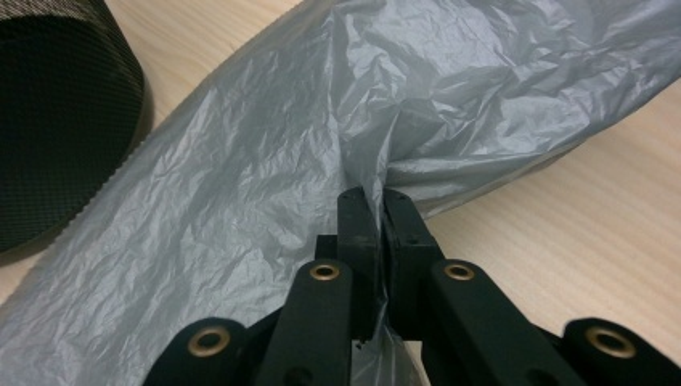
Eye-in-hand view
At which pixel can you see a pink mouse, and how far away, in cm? not in the image
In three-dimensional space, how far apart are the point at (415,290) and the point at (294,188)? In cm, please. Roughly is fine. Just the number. 7
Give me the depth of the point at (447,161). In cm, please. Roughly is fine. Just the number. 12
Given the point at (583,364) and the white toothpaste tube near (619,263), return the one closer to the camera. not in frame
